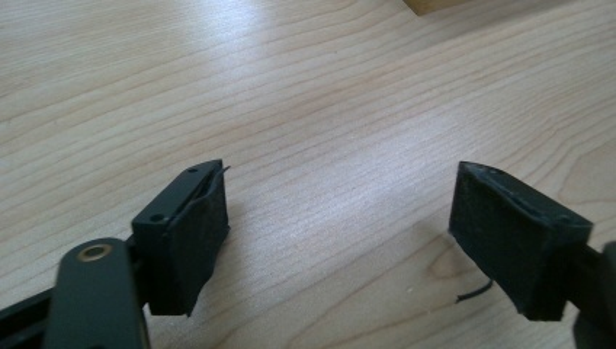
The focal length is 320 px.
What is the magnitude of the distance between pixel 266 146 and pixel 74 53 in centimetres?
9.8

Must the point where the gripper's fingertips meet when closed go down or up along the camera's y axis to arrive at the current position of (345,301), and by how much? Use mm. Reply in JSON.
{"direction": "down", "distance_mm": 31}

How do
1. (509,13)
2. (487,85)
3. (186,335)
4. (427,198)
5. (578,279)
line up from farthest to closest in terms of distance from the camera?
(509,13), (487,85), (427,198), (186,335), (578,279)

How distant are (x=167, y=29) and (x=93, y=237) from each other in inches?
3.90

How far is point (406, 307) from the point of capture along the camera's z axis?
9.6cm

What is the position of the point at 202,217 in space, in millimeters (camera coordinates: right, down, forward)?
(-24, 10, 73)

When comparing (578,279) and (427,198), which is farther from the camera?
(427,198)

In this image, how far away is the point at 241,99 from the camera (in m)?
0.13

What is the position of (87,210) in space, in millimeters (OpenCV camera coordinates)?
(-74, 12, 106)

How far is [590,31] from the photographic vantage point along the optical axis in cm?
15.8

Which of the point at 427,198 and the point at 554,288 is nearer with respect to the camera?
the point at 554,288

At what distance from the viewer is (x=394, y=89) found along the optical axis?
0.14 metres

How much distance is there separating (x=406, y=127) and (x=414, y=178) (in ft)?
0.07

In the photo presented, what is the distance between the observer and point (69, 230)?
102mm

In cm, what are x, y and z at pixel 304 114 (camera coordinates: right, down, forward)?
(-0.2, -2.4, 12.7)

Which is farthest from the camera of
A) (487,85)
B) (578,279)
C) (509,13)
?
(509,13)

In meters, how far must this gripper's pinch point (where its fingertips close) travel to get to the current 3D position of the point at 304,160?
0.02

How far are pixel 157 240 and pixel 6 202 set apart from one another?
0.09m

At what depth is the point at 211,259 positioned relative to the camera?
0.260 ft

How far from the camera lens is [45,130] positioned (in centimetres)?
11.9

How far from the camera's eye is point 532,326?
94 millimetres

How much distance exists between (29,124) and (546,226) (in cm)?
16.7

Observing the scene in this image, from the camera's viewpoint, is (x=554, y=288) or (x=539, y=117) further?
(x=539, y=117)

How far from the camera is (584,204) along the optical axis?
11.4 centimetres

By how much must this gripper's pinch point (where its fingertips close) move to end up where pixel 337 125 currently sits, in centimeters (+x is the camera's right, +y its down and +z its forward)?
(0.2, -2.7, 1.2)

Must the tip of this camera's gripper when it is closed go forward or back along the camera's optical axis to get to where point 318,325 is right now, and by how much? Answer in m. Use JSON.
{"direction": "back", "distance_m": 0.021}
